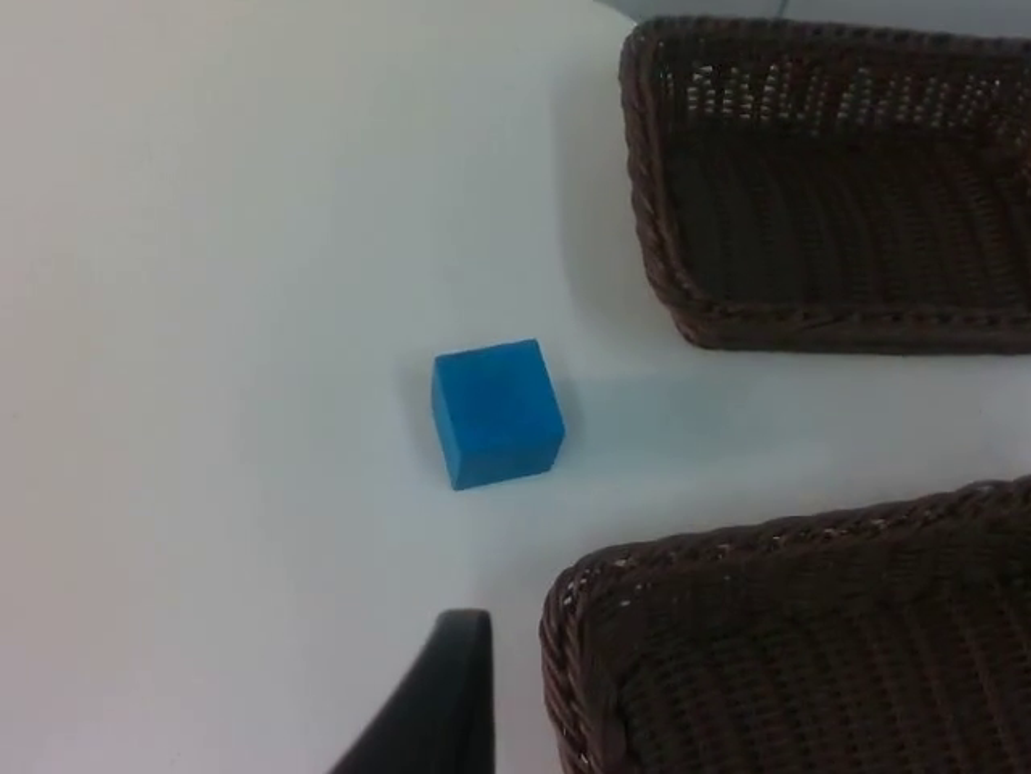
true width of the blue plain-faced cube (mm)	58
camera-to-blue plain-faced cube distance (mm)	438
